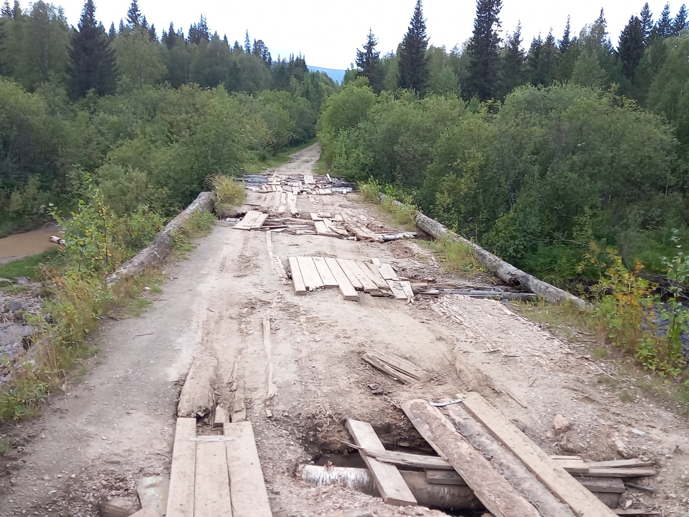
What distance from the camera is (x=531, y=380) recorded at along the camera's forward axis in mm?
5184

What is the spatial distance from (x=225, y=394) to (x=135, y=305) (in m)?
2.55

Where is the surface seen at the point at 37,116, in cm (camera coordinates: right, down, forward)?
(-1625, -757, 3091)

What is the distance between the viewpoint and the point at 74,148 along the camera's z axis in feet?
105

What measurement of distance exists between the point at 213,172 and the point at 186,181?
0.85 meters

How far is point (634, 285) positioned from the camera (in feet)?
19.8

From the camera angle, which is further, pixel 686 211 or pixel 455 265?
pixel 686 211

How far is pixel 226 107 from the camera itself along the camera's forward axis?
18329 millimetres

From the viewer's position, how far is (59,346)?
5.37 m

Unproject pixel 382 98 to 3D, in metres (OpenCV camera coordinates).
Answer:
(1.95, -8.18, 28.42)

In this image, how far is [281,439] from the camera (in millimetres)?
4244

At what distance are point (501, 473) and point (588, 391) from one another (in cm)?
169

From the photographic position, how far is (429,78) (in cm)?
4675

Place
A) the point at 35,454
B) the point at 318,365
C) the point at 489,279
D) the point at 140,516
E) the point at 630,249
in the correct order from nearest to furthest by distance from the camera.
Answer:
the point at 140,516, the point at 35,454, the point at 318,365, the point at 489,279, the point at 630,249

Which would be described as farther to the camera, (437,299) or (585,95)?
(585,95)

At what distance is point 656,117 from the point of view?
2457cm

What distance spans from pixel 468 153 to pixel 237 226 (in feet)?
27.0

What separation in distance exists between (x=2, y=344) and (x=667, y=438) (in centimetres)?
1319

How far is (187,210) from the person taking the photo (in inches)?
499

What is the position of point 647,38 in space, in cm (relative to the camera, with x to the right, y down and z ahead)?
(2279, -1655, 4052)

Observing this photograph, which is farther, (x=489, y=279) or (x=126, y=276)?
(x=489, y=279)

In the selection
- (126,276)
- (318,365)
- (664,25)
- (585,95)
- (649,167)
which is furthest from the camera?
(664,25)

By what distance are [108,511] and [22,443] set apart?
1029mm
